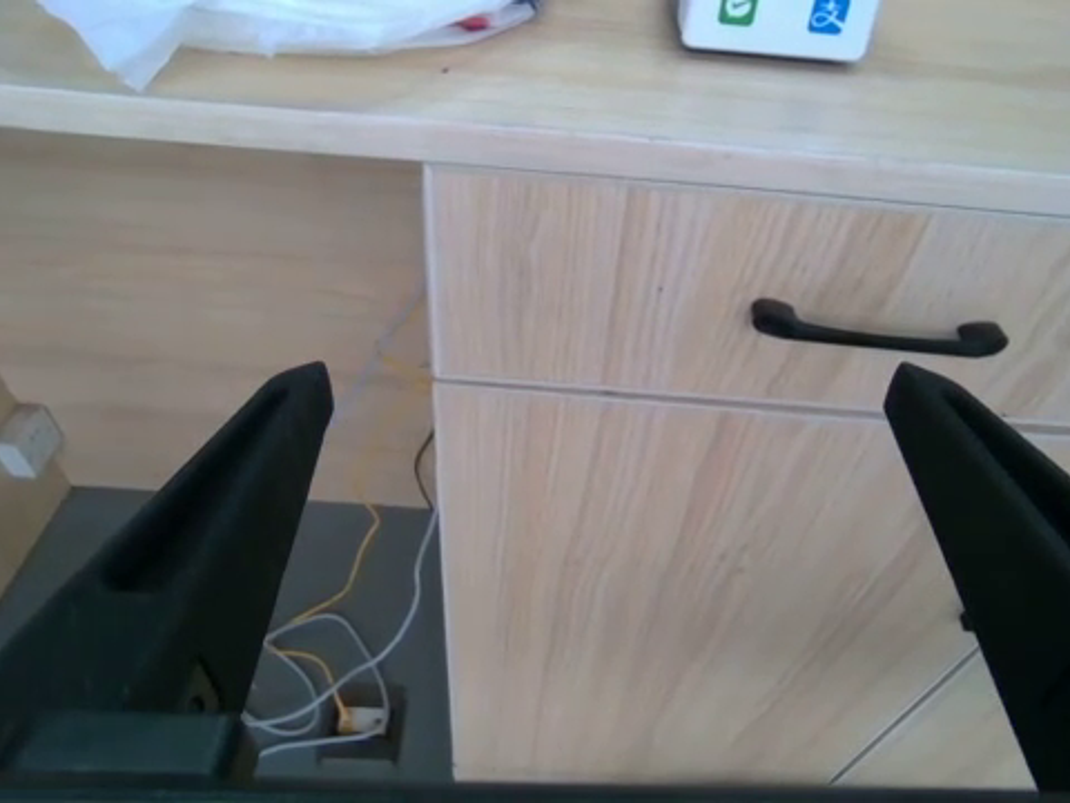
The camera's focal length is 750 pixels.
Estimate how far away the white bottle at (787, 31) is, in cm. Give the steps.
Physical size ≈ 9.3 cm
Opposite edges: (681, 31), (870, 31)
Apparent size = 870 - 681 = 189 px
Distance = focal length · physical size / apparent size = 750 · 9.3 / 189 = 36.9 cm
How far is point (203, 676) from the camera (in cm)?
8.5
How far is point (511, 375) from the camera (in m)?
0.40
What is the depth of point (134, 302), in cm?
103.0
